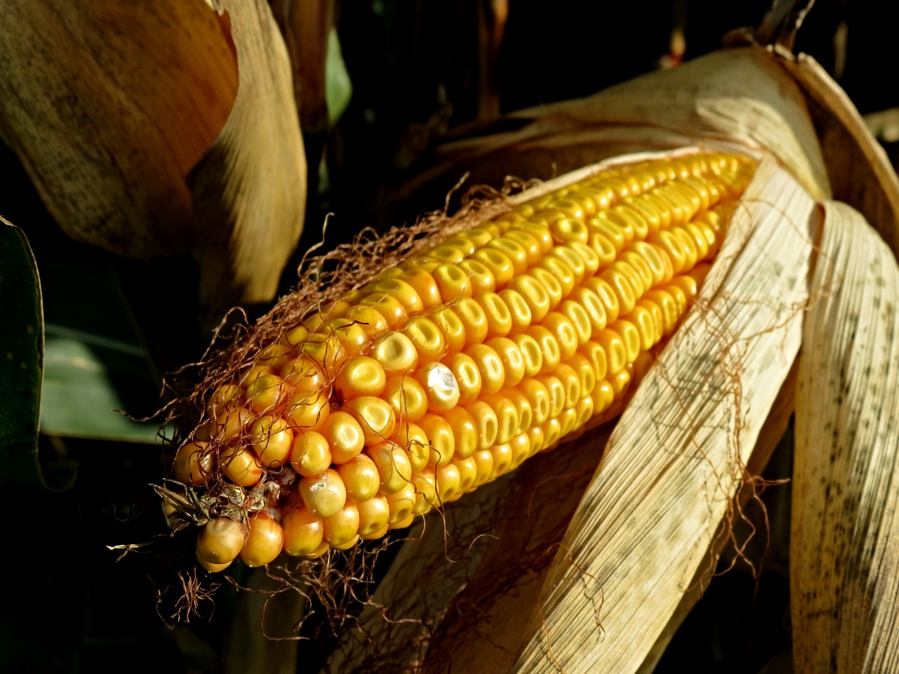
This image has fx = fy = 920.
Seen from the camera, of the papery husk at (644,126) and the corn cob the further one is the papery husk.
The depth of point (77,387) is 25.4 centimeters.
Along the camera's viewing axis, point (711,464) is 22.4 centimeters out.
From the corn cob at (462,360) to the papery husk at (644,126) it is 13.0 centimeters.
The image puts point (67,576) at a depth of 24.5 centimeters.
Seen from the camera, point (506,505) lies at a depth of 24.5 centimeters.
